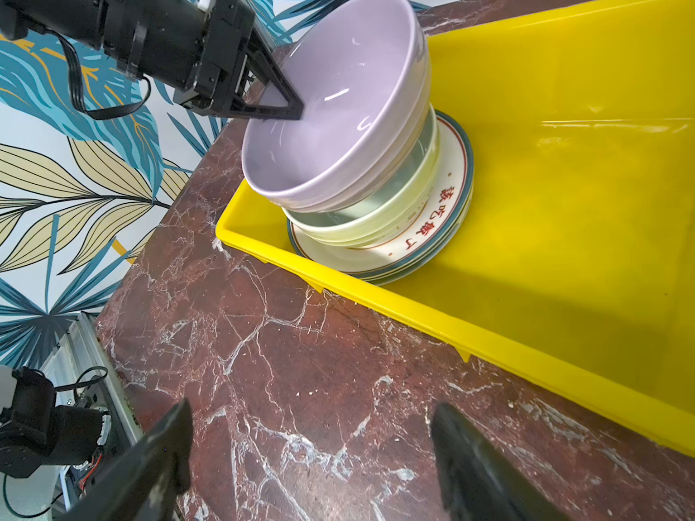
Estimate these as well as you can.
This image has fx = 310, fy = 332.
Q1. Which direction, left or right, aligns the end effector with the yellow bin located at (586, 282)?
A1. right

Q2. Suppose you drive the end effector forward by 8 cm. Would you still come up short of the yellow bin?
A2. yes

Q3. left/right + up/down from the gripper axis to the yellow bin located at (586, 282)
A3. right by 20.4 cm, down by 3.5 cm

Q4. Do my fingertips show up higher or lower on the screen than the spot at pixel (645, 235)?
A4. lower

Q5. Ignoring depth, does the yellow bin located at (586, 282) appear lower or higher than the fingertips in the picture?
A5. higher

